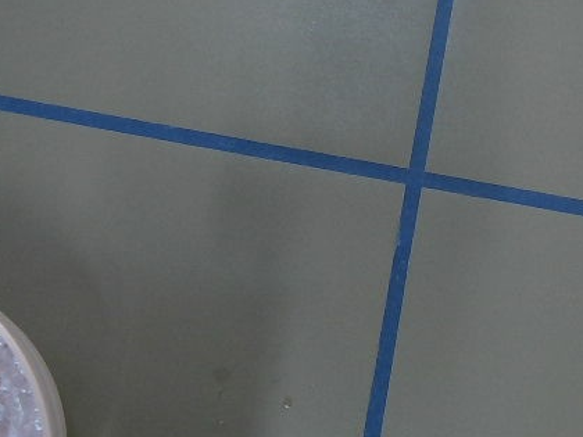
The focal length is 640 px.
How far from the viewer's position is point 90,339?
0.394m

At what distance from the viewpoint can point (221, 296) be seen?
397 millimetres

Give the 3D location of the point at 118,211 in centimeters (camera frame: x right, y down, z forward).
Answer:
(-10.9, -0.4, 40.6)

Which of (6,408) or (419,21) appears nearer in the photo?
(6,408)

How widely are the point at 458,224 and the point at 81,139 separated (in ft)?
0.806

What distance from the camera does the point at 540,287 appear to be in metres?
0.395

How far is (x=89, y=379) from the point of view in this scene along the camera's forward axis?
15.39 inches

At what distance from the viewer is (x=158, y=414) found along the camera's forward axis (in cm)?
38.7

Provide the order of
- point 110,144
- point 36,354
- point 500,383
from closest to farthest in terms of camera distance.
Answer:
point 36,354 → point 500,383 → point 110,144

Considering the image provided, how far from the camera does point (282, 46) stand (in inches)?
16.54

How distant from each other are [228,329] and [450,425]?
0.478 ft

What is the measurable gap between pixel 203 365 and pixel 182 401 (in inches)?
0.96

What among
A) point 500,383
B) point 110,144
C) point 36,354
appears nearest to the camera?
point 36,354

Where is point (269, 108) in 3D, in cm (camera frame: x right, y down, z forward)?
(-1.4, -7.1, 41.4)

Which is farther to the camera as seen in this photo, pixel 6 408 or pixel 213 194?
pixel 213 194

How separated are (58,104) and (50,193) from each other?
0.192 ft

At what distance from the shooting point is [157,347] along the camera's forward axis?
0.393 m

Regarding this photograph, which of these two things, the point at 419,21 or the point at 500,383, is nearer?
the point at 500,383

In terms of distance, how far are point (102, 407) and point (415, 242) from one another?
0.216 meters

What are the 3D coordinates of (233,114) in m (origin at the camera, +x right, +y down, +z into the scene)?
(-0.037, -0.067, 0.414)

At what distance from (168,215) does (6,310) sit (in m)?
0.114

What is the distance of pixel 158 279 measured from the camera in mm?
399

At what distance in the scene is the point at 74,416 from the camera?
0.388 metres
